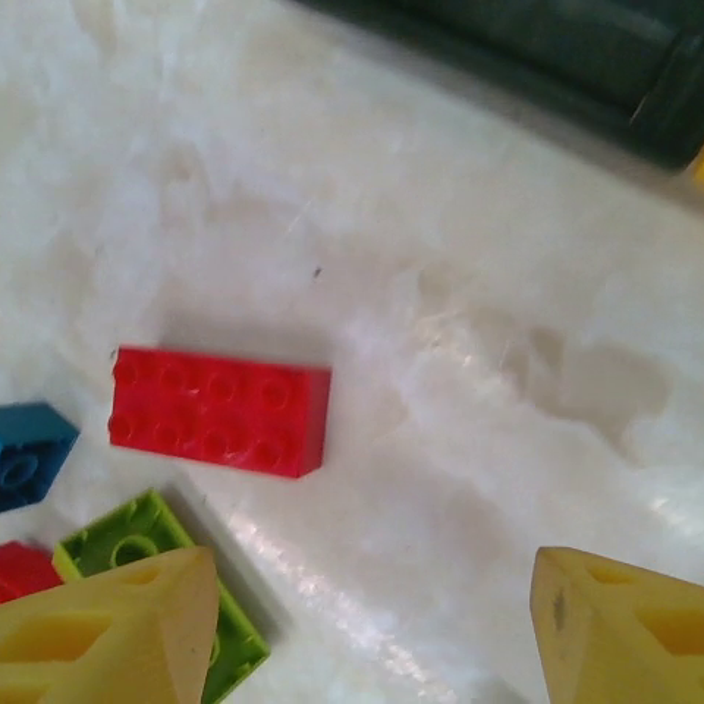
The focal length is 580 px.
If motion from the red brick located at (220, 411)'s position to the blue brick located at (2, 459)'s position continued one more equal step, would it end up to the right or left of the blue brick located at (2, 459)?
left
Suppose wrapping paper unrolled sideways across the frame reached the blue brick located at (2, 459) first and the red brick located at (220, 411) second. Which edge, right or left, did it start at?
left
